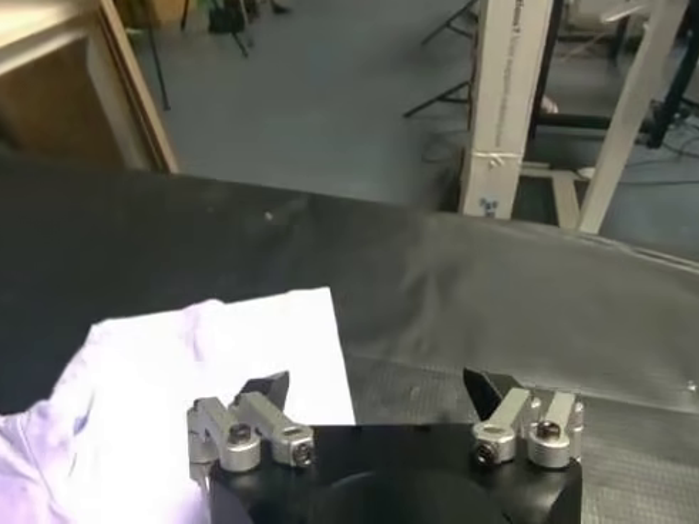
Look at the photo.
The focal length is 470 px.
1. distance from camera to the spot at pixel x=510, y=313?
0.28 meters
2. Which is more close to camera, the spot at pixel x=198, y=329 or the spot at pixel x=642, y=229?
the spot at pixel x=198, y=329
3. depth from camera for the spot at pixel x=295, y=258
0.33 meters
4. The spot at pixel x=696, y=118 or the spot at pixel x=91, y=114: which one is farther away from the camera?
the spot at pixel x=696, y=118
5. Checking: how far is the spot at pixel x=675, y=147 from my camera right now?
1.91 meters
